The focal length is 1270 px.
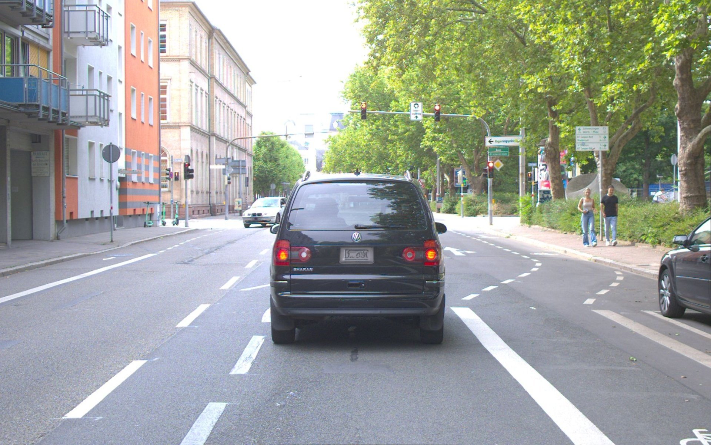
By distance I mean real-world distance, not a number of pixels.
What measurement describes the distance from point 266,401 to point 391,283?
114 inches

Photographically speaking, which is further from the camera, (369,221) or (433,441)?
(369,221)

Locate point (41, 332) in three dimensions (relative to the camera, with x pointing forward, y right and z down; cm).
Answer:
(1440, -354, 128)

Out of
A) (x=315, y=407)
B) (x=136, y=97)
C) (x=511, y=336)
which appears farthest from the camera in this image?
(x=136, y=97)

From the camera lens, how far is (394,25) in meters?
53.8

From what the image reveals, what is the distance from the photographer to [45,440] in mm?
7829

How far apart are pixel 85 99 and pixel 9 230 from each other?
25.0 ft

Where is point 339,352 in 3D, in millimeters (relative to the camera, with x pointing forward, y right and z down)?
(12259, -132, 1291)

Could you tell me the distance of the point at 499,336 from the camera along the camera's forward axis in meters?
13.7

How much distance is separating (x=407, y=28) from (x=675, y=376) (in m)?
38.8

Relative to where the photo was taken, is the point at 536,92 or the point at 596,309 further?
the point at 536,92

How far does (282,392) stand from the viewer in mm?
9787

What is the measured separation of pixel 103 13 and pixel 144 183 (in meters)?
14.7

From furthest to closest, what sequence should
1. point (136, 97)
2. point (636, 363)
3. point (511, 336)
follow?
point (136, 97)
point (511, 336)
point (636, 363)

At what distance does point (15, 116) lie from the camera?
114 ft

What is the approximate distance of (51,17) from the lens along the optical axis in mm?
35424

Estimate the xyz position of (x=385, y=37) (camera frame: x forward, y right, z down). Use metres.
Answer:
(53.41, 1.35, -7.54)

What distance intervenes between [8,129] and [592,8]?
17.7 meters

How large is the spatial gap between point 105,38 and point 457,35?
69.9 feet

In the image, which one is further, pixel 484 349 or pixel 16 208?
pixel 16 208

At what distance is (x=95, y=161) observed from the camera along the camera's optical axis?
44.7 metres

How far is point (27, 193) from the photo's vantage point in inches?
1601

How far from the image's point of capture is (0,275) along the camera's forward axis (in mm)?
24793
